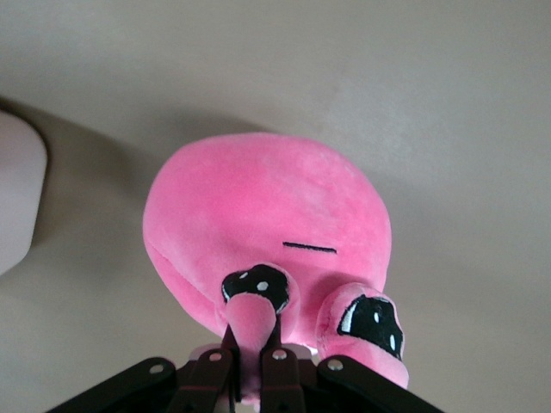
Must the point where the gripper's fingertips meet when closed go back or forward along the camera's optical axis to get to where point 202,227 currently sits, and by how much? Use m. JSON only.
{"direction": "forward", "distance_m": 0.029}

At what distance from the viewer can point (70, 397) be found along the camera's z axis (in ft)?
1.638

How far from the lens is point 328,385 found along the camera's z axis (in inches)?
4.10

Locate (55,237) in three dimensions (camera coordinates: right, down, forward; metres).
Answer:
(-0.290, 0.038, 0.431)

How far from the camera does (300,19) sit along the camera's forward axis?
35.4 cm

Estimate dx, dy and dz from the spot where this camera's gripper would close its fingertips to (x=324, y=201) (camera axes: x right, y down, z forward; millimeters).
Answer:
(39, -64, 42)

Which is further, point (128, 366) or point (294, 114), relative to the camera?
point (128, 366)

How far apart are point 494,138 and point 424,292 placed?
8.25 inches

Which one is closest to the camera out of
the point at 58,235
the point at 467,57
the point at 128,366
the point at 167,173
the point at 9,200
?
the point at 167,173

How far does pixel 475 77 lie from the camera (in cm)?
36.5

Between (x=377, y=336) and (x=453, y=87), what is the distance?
1.068 feet

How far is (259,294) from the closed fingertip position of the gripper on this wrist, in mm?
21

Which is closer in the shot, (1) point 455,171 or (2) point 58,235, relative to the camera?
(1) point 455,171

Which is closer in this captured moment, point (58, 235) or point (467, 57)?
point (467, 57)

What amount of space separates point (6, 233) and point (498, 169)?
0.553m

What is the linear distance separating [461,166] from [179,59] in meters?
0.348

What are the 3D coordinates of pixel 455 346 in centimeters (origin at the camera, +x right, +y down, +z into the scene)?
(24.8, 19.3, 45.9)

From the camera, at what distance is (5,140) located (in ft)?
1.064

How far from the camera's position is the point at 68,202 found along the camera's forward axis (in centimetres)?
41.7

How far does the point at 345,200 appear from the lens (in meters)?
0.213

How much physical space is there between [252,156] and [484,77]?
12.02 inches

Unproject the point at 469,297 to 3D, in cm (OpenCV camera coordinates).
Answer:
(25.5, 11.9, 43.8)

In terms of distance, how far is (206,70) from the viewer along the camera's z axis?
0.371 m

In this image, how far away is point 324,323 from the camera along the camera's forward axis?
0.527ft

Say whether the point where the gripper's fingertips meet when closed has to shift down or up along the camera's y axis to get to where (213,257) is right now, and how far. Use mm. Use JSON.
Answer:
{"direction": "up", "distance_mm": 33}

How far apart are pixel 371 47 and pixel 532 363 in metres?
0.480

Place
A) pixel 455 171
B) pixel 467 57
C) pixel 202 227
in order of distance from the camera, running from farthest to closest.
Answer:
1. pixel 455 171
2. pixel 467 57
3. pixel 202 227
